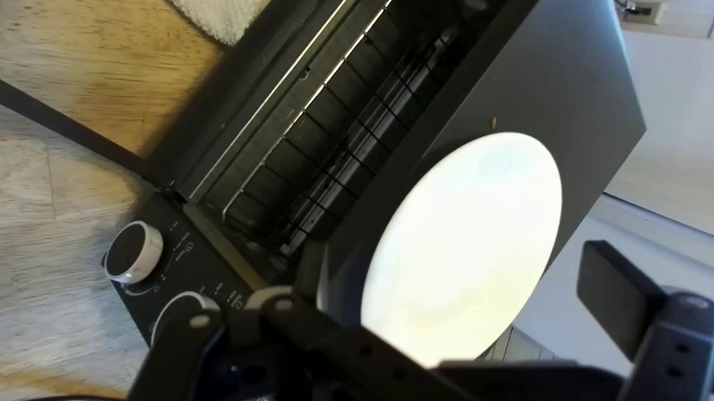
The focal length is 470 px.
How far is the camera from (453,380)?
0.293 ft

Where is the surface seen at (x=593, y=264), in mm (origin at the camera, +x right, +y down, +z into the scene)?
(75, 20, 147)

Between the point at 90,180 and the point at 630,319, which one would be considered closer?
the point at 630,319

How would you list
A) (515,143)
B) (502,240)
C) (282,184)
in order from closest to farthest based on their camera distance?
(515,143) < (502,240) < (282,184)

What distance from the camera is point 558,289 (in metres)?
1.274

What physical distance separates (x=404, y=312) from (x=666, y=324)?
18.2 cm

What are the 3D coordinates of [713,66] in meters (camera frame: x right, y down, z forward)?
(0.778, -0.292, 1.008)

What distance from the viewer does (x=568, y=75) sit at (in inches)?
11.83

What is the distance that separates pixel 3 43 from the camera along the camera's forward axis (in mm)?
296

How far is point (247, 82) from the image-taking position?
1.184ft

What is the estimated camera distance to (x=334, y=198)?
43.0 cm

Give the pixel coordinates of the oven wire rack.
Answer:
(325, 86)

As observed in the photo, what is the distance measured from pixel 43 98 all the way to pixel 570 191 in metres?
0.381

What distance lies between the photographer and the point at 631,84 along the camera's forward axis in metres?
0.349

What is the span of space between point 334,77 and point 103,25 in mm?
173

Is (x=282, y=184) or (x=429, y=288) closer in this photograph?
(x=429, y=288)

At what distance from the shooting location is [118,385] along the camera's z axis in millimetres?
435

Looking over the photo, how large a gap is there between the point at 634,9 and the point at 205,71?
1.961 metres
